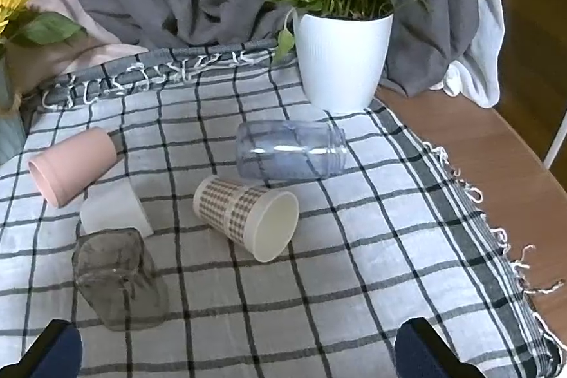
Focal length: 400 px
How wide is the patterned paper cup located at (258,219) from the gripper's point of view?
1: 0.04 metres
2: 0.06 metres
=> 2
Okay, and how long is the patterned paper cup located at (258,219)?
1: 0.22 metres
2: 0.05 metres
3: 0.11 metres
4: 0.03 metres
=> 3
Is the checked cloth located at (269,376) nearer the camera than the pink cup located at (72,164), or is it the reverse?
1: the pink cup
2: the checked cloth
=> 2
